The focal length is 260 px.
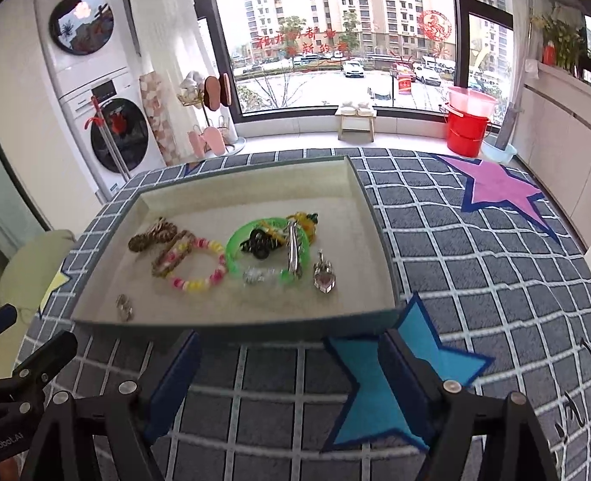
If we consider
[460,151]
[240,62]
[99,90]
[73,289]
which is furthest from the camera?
[240,62]

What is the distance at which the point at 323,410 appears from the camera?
5.49 inches

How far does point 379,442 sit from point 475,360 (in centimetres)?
9.3

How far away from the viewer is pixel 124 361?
172mm

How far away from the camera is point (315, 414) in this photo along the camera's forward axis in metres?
0.138

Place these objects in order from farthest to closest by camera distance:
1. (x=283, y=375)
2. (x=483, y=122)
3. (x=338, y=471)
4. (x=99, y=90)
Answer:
(x=483, y=122)
(x=99, y=90)
(x=283, y=375)
(x=338, y=471)

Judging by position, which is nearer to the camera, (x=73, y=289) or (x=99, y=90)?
(x=73, y=289)

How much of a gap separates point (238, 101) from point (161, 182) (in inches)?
68.51

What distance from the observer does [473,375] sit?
0.135 m

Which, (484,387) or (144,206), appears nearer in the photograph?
(484,387)

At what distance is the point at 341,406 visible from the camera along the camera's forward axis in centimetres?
14.0

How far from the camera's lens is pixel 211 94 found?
140.5 centimetres

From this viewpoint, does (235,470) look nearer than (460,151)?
Yes

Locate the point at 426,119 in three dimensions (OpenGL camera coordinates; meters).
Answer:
(0.962, 0.912, -1.612)

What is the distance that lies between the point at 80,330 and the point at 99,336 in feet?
0.136

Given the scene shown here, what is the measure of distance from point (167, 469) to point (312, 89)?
2.066 metres

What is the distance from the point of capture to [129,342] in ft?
0.613

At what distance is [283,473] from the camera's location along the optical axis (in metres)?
0.110

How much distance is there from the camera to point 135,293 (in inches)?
8.81

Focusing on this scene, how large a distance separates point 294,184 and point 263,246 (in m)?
0.114

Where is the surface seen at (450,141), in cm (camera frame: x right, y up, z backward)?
(107.7, 71.6, -150.1)

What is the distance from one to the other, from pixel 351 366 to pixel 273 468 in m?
0.087

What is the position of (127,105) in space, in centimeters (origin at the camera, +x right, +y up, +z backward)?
(-104.8, 88.7, -124.0)
